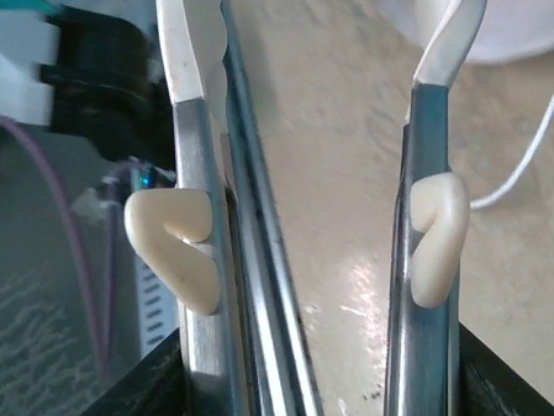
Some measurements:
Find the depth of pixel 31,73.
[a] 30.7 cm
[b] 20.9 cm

a

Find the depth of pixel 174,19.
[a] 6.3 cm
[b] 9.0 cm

b

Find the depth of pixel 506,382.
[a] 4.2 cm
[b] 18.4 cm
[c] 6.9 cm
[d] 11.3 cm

c

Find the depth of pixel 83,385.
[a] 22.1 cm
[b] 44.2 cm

b

